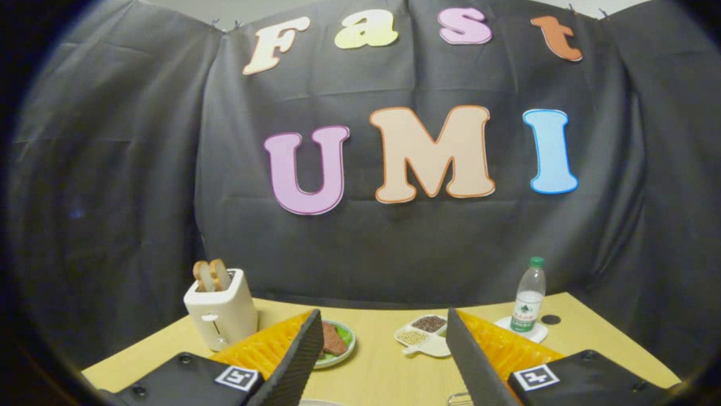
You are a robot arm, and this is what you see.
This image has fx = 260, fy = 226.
Looking at this photo, what's the depth of the desk at <396, 384>?
Answer:
About 363 mm
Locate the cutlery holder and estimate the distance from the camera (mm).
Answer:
No cutlery holder visible
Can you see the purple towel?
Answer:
No
